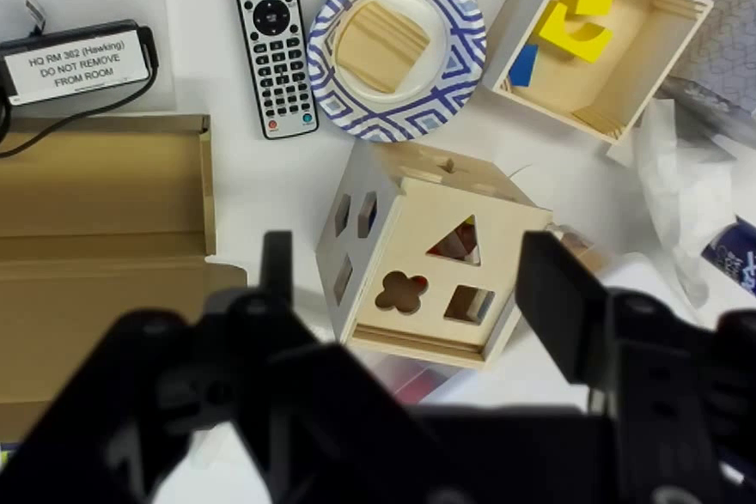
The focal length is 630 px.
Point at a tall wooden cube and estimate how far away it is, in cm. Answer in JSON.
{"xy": [415, 229], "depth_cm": 49.8}
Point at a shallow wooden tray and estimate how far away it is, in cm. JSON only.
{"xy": [522, 15], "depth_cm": 51.9}
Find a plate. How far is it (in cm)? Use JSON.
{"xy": [462, 15], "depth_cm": 52.4}
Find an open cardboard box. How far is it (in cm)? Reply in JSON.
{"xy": [79, 333], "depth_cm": 51.6}
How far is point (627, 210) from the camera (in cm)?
65.1
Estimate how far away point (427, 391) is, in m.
0.68
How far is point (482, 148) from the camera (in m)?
0.61
